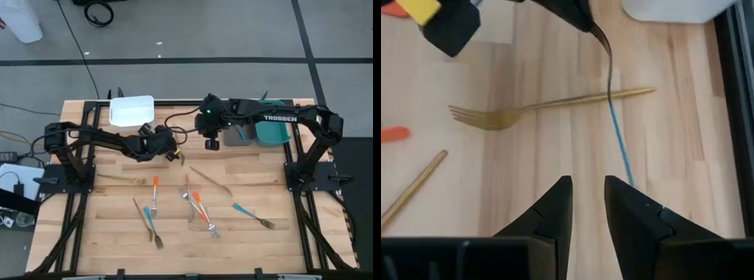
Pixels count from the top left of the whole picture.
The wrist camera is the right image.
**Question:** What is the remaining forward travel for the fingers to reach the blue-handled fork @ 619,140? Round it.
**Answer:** Approx. 15 centimetres.

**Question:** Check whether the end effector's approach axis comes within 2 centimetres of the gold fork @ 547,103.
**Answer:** No.

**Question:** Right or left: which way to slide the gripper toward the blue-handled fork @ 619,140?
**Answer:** I'd say right.

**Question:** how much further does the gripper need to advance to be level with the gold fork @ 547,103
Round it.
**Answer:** About 16 centimetres, forward only.

